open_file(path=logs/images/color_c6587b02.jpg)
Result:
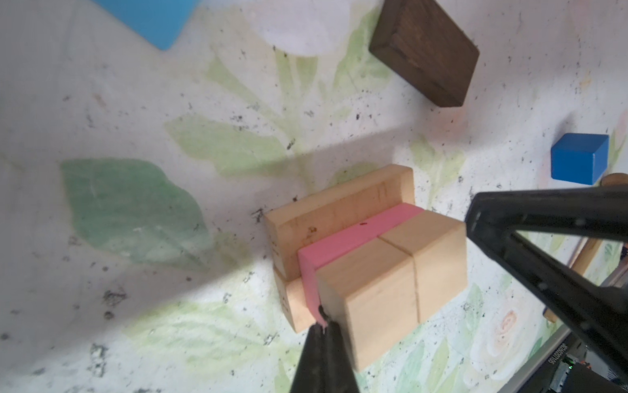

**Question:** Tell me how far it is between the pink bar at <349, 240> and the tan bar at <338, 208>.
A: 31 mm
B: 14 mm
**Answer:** B

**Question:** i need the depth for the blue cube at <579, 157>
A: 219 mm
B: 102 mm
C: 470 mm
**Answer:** A

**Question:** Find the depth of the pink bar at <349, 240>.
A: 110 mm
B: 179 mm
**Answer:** A

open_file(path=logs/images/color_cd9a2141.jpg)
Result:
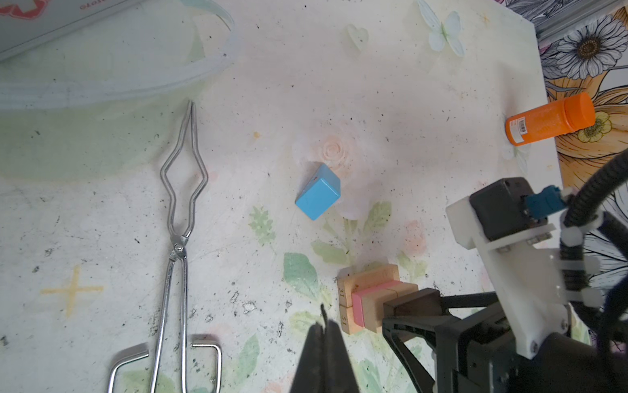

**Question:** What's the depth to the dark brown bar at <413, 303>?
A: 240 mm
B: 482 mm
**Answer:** A

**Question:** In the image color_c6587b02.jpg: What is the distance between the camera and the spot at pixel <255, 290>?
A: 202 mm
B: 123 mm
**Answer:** B

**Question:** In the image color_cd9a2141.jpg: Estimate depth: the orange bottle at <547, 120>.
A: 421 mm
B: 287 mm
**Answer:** A

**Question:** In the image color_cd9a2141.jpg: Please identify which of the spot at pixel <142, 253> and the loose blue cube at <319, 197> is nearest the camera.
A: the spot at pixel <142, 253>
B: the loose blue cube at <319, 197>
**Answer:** A

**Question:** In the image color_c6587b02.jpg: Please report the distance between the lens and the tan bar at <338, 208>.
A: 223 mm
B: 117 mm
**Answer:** B

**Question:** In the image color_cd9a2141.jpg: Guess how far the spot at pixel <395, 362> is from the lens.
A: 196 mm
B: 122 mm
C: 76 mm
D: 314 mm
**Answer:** D

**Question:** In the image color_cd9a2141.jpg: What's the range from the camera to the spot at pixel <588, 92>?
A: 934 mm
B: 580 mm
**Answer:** B

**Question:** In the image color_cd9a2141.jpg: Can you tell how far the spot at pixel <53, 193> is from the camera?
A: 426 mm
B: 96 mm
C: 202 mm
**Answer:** C

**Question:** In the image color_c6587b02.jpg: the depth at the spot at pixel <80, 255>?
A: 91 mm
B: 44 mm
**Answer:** A

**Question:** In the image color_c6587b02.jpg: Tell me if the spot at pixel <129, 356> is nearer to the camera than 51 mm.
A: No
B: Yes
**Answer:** A

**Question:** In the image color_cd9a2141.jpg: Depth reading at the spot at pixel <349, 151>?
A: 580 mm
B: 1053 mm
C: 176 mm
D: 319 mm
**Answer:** D

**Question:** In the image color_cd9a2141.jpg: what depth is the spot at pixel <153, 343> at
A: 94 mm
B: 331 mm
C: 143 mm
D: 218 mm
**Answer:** D

